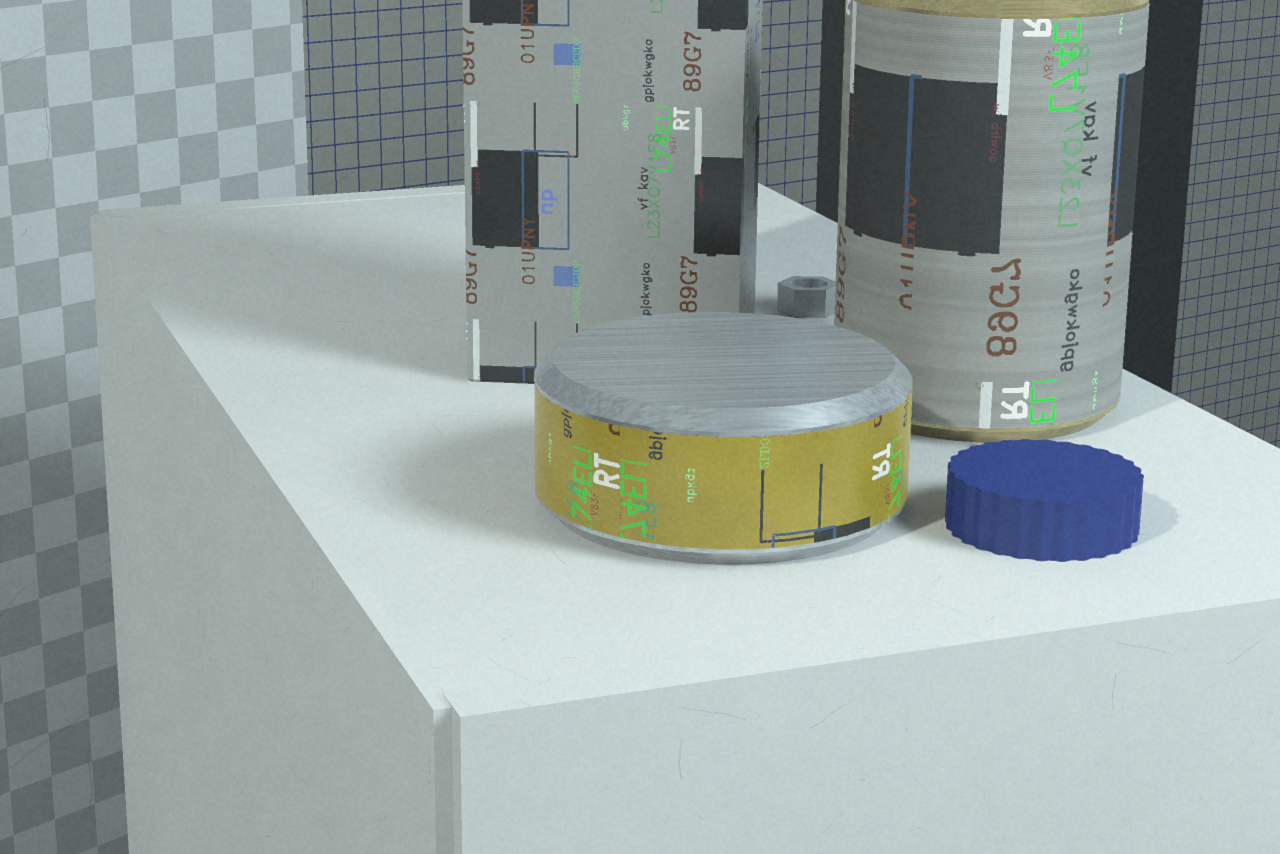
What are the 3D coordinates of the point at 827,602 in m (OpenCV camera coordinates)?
(0.039, 0.036, 0.497)

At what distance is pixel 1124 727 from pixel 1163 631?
0.071 feet

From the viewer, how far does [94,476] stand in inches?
42.22

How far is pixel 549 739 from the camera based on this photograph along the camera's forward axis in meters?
0.449

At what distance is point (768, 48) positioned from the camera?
345.6cm

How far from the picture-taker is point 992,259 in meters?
0.580

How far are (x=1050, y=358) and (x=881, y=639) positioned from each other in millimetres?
137

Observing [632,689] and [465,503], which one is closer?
[632,689]

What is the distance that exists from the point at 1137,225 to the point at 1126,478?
130.2cm

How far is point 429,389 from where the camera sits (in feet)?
2.088

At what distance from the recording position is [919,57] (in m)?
0.572

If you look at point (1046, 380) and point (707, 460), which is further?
point (1046, 380)

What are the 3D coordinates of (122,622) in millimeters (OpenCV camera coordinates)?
(-182, 69, 851)

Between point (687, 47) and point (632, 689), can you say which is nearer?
point (632, 689)

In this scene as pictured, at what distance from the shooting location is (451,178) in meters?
3.212

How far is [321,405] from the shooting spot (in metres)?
0.622

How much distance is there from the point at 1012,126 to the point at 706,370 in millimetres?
101
